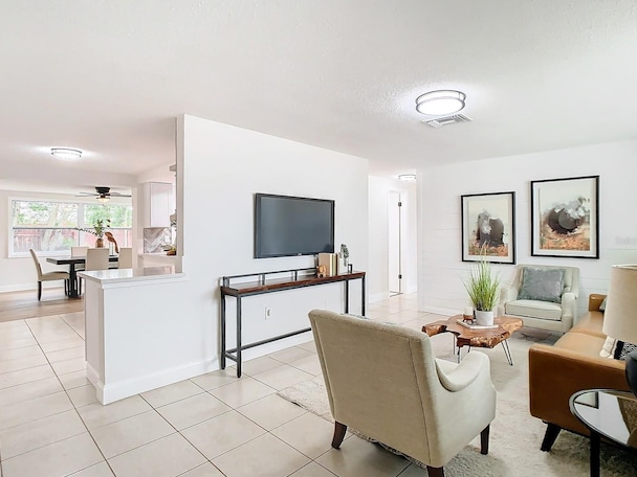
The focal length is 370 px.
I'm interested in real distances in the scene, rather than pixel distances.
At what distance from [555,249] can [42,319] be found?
735cm

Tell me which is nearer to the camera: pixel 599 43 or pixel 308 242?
pixel 599 43

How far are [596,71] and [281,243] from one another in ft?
9.90

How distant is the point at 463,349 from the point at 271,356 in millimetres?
2126

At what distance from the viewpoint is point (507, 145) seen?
4469 millimetres

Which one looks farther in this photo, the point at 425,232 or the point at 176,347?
the point at 425,232

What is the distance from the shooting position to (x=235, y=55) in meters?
2.17

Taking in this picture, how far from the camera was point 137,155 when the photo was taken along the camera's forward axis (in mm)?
4904

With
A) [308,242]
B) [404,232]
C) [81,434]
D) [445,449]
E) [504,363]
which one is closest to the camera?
[445,449]

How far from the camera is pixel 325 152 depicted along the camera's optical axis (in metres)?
4.62

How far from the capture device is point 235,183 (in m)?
3.65

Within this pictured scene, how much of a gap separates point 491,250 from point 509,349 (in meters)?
1.63

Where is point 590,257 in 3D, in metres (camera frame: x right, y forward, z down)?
(3.31, 4.44, 0.24)

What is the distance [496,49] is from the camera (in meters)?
2.12

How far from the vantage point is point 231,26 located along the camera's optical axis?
1.87 meters

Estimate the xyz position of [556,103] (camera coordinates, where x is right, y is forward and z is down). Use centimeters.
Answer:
(196, 300, -111)

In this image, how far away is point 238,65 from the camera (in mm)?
2293

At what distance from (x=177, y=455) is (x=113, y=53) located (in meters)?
2.38

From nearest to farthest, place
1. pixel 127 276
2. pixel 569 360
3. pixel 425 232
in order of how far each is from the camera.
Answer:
pixel 569 360 → pixel 127 276 → pixel 425 232

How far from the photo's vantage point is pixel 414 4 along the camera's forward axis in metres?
1.70

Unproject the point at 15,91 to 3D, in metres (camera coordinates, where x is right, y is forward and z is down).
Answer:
(-2.23, 2.70, -1.08)

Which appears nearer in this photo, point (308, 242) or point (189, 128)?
point (189, 128)

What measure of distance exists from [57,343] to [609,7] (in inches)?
224
